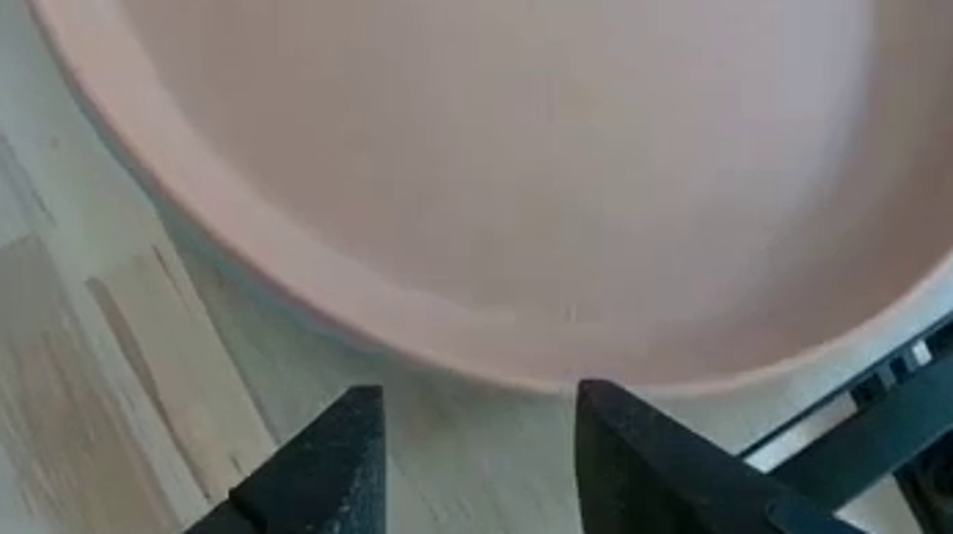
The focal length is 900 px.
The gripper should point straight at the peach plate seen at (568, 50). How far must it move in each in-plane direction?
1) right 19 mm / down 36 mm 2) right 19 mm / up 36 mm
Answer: 2)
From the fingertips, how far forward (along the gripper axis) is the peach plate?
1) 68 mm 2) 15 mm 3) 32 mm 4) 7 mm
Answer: 1)
